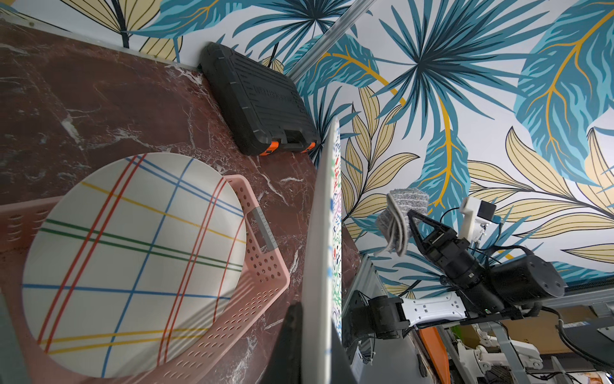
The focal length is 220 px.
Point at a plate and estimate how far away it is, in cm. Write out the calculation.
Pixel: (137, 253)
Opposite edges: (58, 202), (209, 327)
Size in the image = √((209 - 58)² + (327 - 202)²) = 196 px
Actual size ≈ 24.0 cm
Distance from the camera = focal length × actual size / size in the image = 220 × 24.0 / 196 = 26.9 cm
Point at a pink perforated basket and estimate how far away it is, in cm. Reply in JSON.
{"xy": [263, 283], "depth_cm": 40.9}
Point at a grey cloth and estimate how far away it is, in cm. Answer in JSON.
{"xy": [408, 199], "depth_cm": 45.7}
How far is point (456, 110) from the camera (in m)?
0.65
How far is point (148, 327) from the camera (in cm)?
26.5
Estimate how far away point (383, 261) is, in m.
0.86
